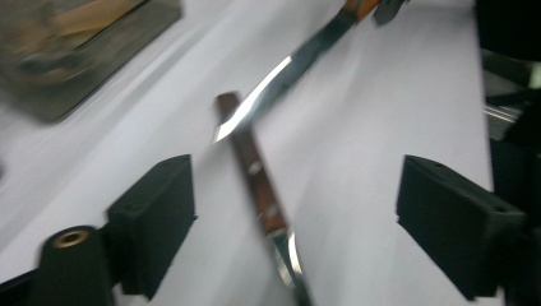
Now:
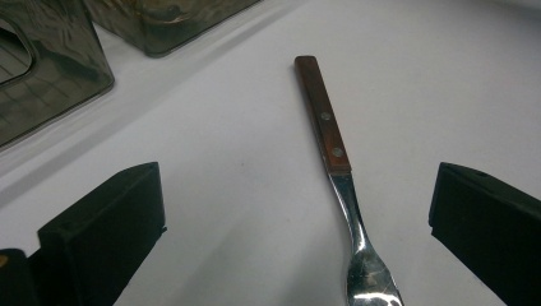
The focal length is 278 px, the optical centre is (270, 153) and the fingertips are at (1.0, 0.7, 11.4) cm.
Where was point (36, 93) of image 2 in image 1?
out of view
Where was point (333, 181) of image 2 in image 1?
[273, 242]
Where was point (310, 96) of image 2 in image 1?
[236, 145]
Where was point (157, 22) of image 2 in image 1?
[49, 82]
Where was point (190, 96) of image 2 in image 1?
[103, 166]
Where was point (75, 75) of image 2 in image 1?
out of view
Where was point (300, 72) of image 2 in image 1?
[222, 113]
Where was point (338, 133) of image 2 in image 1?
[270, 187]
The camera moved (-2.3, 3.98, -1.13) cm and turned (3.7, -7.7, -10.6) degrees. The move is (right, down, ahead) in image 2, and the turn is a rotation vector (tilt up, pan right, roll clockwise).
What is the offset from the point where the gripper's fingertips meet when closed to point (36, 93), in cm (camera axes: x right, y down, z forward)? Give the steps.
In image 1: out of view, so can't triangulate
Depth ≈ 14.0 cm
Right of the camera = (x − centre x) × depth / focal length = (36 − 270) × 14.0 / 278 = -11.8 cm
Down from the camera = (y − centre y) × depth / focal length = (93 − 153) × 14.0 / 278 = -3.0 cm
Offset = (right, down, depth) − fingertips = (-11.8, -3.0, 14.0) − (1.0, 0.7, 11.4) = (-12.8, -3.7, 2.6) cm
Between the fingers? no
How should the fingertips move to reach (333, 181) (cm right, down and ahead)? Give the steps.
In image 1: (273, 242)
Lens distortion: small
Corrected for the turn = (273, 242) rotated by (-3.7, 7.7, 10.6) degrees = (292, 265)
Parallax in y = 265 − 181 = 84 px
Pixels from centre = 265 − 153 = 112 px
Depth = (focal length × move down − pixels from centre × move ahead) / parallax = (278 × 3.98 − 112 × (-1.13)) / 84 = (1106.44 − (-126.56)) / 84 = 1233 / 84 = 14.7 cm
Right of the camera = (x − centre x) × depth / focal length = (333 − 270) × 14.7 / 278 = 3.3 cm
Down from the camera = (y − centre y) × depth / focal length = (181 − 153) × 14.7 / 278 = 1.5 cm
Offset = (right, down, depth) − fingertips = (3.3, 1.5, 14.7) − (1.0, 0.7, 11.4) = (2.3, 0.8, 3.3) cm
Between the fingers? no
